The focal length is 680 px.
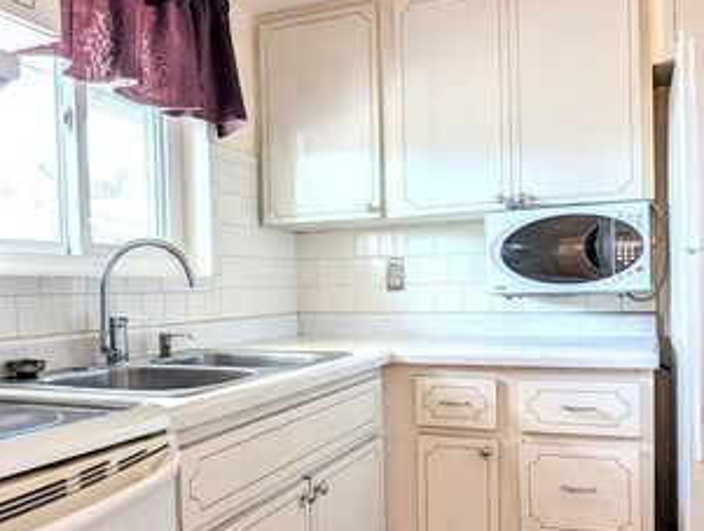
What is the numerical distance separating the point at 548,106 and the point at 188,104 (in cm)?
116

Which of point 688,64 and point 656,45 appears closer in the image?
point 688,64

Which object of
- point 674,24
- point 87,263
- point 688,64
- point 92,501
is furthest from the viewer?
point 674,24

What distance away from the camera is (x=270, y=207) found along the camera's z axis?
263 centimetres

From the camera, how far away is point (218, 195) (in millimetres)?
2422

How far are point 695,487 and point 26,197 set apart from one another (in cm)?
181

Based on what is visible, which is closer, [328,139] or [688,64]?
[688,64]

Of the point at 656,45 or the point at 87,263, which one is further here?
the point at 656,45

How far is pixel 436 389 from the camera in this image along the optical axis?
2.08 m

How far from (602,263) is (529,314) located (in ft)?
1.26

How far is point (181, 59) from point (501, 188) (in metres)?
1.11

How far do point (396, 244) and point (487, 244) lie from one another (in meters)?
0.44

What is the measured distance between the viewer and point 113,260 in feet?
5.53

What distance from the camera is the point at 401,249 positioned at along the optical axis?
8.87 feet

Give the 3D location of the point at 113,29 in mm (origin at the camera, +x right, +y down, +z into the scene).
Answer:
(-633, -616, 1827)

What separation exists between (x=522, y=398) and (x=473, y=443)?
21 cm

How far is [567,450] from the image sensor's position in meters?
1.94

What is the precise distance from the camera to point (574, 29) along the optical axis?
2.26 m

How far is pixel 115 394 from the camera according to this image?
1218 mm

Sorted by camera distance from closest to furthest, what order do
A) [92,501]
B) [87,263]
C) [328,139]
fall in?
[92,501], [87,263], [328,139]

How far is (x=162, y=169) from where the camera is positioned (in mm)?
2320

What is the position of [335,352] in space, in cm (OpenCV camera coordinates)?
(-5, 26, 197)

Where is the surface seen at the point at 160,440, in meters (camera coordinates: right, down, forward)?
(-0.31, 0.29, 1.07)
